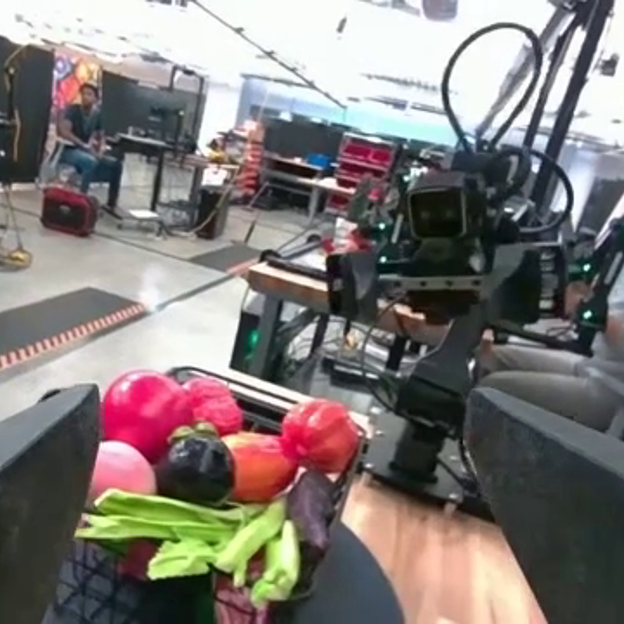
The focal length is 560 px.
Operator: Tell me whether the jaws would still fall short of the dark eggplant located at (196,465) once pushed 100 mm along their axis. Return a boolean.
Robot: True
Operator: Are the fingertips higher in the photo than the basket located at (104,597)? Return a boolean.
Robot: True.
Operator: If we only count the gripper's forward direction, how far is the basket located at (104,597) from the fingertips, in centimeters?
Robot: 26 cm.
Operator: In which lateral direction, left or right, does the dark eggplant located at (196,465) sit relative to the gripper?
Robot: Left.
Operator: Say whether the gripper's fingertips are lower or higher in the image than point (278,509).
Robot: Higher.
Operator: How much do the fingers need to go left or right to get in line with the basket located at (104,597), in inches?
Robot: Left: 5 in.
